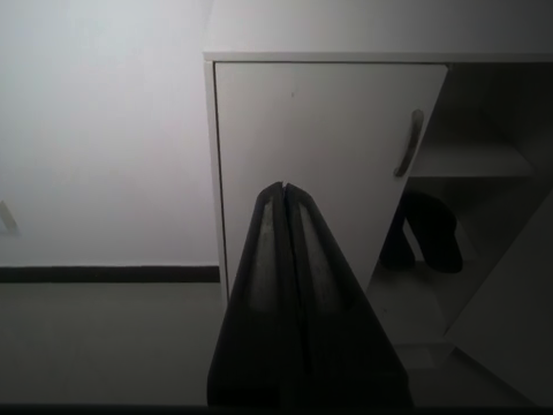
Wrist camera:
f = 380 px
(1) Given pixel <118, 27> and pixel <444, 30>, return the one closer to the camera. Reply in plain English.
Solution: For pixel <118, 27> versus pixel <444, 30>, closer to the camera is pixel <444, 30>.
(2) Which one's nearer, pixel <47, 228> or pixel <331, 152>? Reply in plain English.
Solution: Looking at pixel <47, 228> and pixel <331, 152>, the camera sits closer to pixel <331, 152>.
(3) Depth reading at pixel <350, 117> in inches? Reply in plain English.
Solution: Looking through the camera, pixel <350, 117> is about 18.0 inches away.
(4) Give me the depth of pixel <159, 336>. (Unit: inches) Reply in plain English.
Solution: The distance between the lens and pixel <159, 336> is 40.2 inches.
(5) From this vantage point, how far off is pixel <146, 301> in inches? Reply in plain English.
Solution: From the lens, pixel <146, 301> is about 42.8 inches away.
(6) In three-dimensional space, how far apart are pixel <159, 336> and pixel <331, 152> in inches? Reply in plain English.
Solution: Measured in 3D, the distance from pixel <159, 336> to pixel <331, 152> is 30.9 inches.
